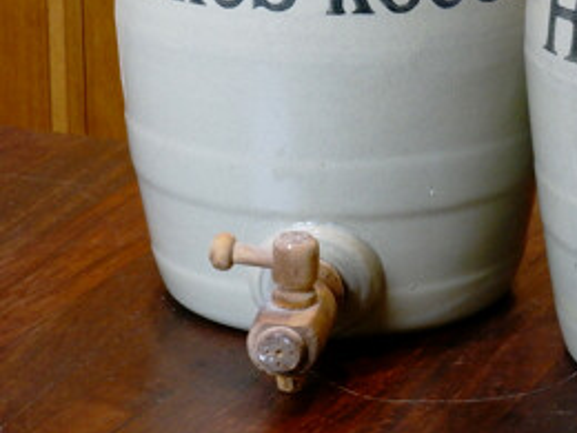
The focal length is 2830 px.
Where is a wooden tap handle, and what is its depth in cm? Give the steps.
Location: (278, 260)
Edge pixels: (211, 243), (318, 278)
Apparent size = √((318 - 211)² + (278 - 243)²) = 113 px
Real size ≈ 5.4 cm
Depth = focal length × real size / apparent size = 2830 × 5.4 / 113 = 135.2 cm
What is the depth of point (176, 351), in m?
1.437
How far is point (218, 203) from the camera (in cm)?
142.4
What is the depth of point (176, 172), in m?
1.436
